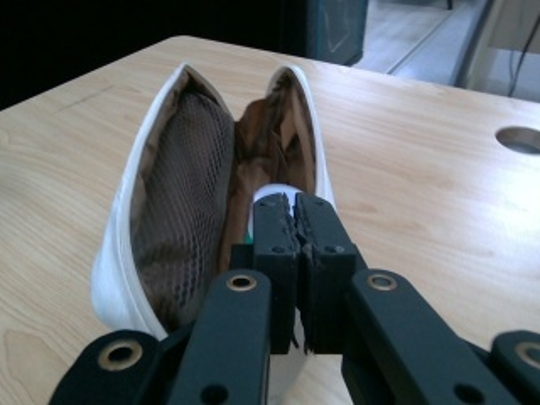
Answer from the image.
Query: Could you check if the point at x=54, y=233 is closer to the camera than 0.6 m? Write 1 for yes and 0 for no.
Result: 1
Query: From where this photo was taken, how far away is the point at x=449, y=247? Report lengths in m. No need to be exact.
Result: 0.26 m
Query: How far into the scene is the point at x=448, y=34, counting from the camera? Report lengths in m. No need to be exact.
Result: 2.34 m
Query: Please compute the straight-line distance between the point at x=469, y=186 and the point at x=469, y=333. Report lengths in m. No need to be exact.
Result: 0.14 m
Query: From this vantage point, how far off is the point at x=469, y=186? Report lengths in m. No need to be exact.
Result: 0.31 m
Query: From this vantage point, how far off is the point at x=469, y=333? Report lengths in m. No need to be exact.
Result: 0.21 m
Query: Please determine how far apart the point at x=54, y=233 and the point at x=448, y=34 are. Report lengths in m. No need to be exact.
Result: 2.66 m
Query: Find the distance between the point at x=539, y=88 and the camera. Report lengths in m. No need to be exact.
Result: 1.75 m
